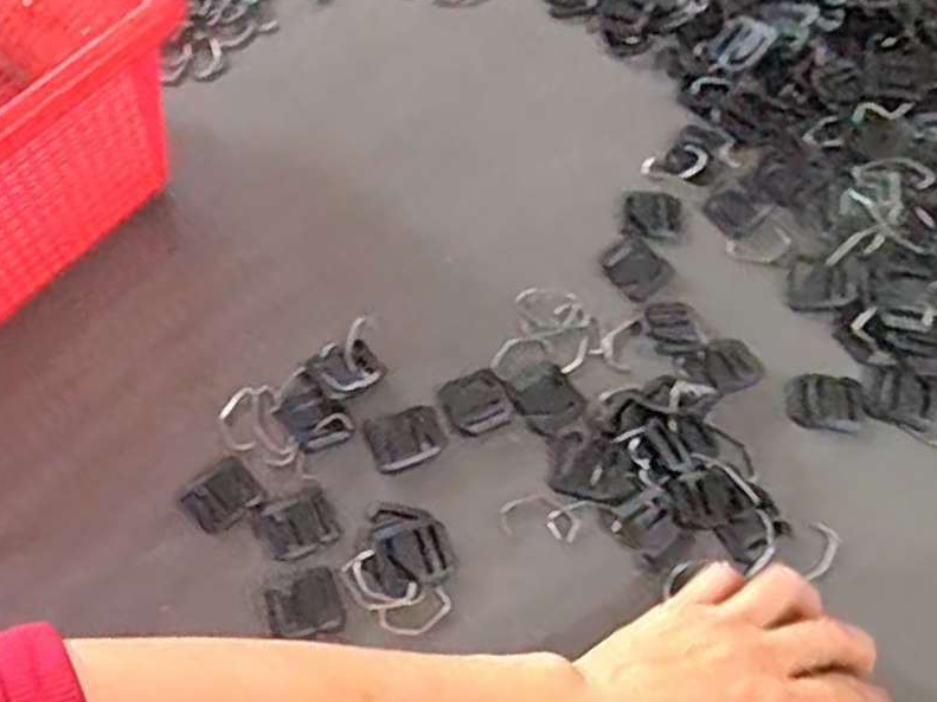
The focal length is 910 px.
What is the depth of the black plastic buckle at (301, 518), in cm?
43.2
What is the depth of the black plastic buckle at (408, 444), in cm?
44.8
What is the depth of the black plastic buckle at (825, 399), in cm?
46.0
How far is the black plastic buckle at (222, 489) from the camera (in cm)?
43.8
